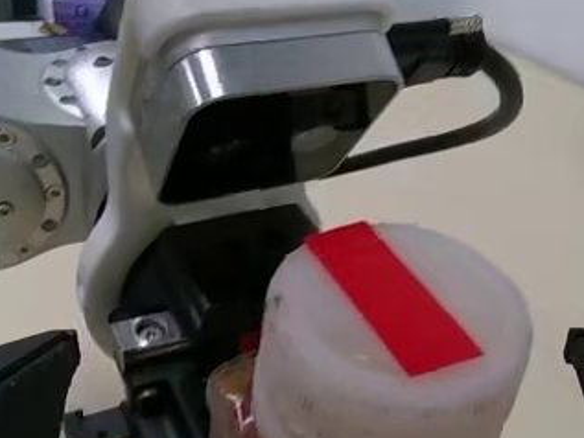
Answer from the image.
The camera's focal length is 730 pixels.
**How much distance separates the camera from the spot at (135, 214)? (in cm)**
15.7 centimetres

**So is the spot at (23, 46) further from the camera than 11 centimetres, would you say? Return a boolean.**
true

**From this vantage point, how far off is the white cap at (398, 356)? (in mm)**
105 millimetres

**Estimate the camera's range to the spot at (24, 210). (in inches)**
8.0 inches

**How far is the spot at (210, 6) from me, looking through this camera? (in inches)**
4.7 inches

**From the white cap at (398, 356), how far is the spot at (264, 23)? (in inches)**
2.3 inches

